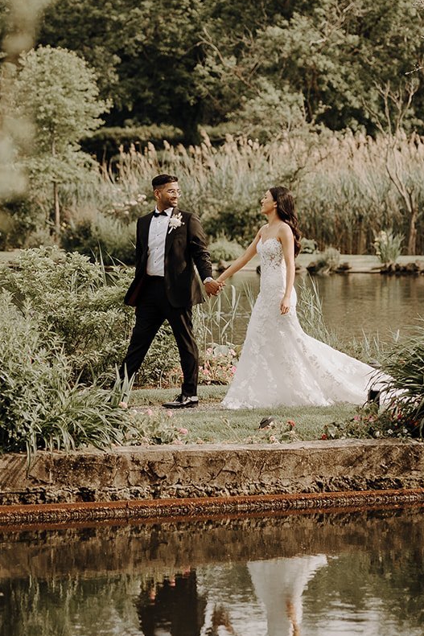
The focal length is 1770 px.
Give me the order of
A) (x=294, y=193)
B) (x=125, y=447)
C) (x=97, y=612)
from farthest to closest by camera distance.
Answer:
(x=294, y=193)
(x=125, y=447)
(x=97, y=612)

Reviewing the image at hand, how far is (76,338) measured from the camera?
48.7 ft

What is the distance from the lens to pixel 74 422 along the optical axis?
11.0 metres

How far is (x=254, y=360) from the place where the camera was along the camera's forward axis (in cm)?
1448

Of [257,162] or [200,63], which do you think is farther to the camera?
[200,63]

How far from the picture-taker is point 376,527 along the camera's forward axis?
419 inches

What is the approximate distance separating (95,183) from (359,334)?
20.1 metres

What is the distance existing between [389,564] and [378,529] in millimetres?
1111

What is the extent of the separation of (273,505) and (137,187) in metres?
26.5

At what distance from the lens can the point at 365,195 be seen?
34236 mm

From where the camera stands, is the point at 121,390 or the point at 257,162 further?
the point at 257,162

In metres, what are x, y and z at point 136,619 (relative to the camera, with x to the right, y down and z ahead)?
(-0.35, 1.39, 8.17)

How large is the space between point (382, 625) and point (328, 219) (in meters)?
26.9

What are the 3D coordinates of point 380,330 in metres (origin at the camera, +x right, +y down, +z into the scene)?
(1.92, 0.14, 20.16)

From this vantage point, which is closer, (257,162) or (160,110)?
(257,162)

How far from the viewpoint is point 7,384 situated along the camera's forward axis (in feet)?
36.1

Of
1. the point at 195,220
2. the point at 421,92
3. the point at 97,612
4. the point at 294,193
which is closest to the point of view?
the point at 97,612

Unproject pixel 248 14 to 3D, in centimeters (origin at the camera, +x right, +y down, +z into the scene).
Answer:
(101, -849, 4923)

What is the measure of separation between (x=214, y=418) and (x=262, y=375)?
1.53 m

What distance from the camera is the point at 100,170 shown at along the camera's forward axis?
48818 mm

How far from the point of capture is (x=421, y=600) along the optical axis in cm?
857

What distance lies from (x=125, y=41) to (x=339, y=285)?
25.2 m

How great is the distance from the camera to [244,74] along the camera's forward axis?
157 ft
